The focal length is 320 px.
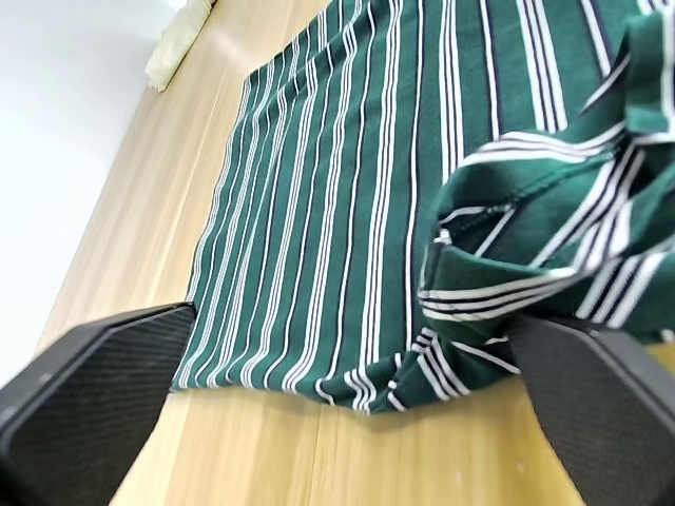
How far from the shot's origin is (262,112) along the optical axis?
29.0 centimetres

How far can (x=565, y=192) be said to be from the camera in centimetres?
9.3

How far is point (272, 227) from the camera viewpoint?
0.220 meters

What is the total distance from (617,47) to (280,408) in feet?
0.672

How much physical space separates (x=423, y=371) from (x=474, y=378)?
1.7 cm

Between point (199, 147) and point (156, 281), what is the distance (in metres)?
0.168

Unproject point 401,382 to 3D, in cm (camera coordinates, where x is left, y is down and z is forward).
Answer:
(-2.2, 4.0, 11.9)

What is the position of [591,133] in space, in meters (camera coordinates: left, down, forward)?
(-0.079, -0.045, 0.101)

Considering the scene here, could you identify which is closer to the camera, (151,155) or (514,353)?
(514,353)

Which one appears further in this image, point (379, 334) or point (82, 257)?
point (82, 257)

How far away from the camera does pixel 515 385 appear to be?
0.335 feet

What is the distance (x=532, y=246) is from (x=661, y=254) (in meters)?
0.029

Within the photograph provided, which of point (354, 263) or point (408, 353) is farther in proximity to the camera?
point (354, 263)

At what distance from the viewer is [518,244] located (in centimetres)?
9.6

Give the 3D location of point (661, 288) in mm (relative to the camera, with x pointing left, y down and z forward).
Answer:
(-82, 4, 81)

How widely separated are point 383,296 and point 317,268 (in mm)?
49

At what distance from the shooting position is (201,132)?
15.26 inches

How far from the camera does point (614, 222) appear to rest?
0.086 metres

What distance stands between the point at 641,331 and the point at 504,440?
49 millimetres

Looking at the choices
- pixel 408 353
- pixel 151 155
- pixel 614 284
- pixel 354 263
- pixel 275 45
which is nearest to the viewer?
pixel 614 284

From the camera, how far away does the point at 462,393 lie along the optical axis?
0.358ft

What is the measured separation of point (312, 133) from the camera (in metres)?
0.229

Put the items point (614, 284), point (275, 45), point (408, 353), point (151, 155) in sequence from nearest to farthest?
point (614, 284) → point (408, 353) → point (275, 45) → point (151, 155)
